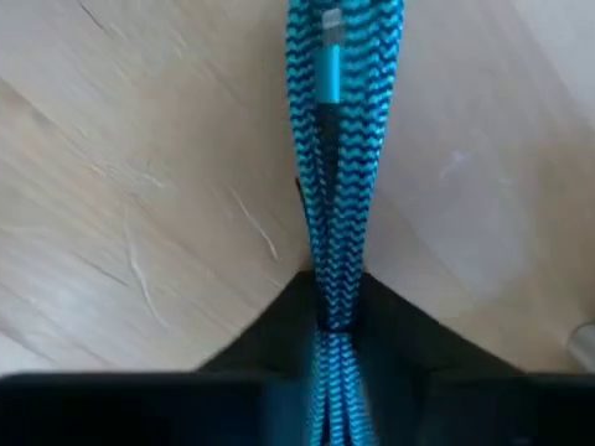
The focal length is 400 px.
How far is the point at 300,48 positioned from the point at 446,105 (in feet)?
0.118

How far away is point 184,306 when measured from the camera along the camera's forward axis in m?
0.113

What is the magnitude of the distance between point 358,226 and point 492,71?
4.6cm

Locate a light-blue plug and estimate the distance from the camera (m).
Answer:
(330, 55), 0.082 m

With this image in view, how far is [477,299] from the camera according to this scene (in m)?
0.110

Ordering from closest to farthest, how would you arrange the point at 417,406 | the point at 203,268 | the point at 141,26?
the point at 417,406, the point at 141,26, the point at 203,268

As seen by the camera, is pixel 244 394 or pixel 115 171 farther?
pixel 115 171

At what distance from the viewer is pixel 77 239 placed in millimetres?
106

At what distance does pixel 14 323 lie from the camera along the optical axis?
0.116 metres

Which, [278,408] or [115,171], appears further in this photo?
[115,171]

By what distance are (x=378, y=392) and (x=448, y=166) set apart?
5.4 centimetres

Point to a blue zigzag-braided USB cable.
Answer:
(337, 161)

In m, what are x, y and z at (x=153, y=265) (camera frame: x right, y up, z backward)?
(-0.039, -0.011, -0.108)

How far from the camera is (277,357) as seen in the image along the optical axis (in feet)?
0.204

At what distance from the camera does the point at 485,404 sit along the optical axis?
4.5cm

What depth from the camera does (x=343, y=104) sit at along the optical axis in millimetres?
84

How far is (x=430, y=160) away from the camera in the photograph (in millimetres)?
97

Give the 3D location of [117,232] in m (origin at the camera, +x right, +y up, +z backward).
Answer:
(-0.047, -0.002, -0.105)

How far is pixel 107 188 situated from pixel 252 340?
0.059 m
